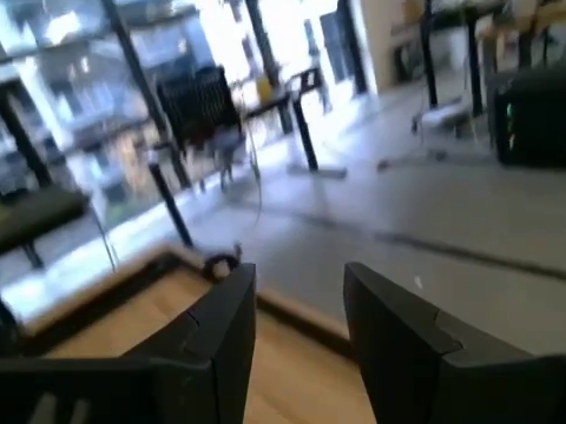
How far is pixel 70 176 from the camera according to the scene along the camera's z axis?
3.353 meters

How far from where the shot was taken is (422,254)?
1.972m

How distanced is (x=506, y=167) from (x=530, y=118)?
1.064ft

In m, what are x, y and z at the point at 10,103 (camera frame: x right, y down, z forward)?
(-1.338, -0.535, 1.804)

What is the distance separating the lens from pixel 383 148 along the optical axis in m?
3.466

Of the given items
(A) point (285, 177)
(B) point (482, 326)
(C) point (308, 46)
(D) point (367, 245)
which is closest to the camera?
(B) point (482, 326)

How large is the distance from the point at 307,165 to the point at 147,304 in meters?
3.086

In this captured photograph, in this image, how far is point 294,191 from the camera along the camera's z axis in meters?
3.238

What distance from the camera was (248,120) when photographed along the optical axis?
269.5 centimetres

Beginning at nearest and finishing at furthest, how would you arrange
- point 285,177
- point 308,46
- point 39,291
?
point 39,291 → point 285,177 → point 308,46

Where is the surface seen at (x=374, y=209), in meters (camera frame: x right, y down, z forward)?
(0.603, -0.020, 2.556)

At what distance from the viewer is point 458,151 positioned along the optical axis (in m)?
2.967

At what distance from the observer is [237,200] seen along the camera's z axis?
3.434 m

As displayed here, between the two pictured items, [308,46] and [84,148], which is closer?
[84,148]

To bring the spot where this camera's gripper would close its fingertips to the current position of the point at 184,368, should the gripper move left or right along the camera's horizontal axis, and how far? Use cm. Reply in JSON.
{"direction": "left", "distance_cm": 1.7}

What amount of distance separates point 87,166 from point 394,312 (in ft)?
12.524

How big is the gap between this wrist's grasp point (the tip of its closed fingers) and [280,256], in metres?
2.283

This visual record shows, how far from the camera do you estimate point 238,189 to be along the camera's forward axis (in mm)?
3672

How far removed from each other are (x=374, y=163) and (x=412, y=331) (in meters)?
3.281

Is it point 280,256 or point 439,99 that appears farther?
point 439,99

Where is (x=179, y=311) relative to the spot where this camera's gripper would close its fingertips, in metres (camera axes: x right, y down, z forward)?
(-0.182, 0.150, 0.532)

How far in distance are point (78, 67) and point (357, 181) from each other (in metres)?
2.550

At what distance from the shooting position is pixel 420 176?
2.785 meters

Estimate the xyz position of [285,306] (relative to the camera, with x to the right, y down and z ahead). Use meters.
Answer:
(0.004, 0.140, 0.564)

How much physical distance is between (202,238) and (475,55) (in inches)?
100.99

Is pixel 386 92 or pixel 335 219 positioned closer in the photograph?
pixel 335 219

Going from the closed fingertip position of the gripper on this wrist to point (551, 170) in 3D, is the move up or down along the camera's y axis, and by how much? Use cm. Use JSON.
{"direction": "up", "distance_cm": 27.1}
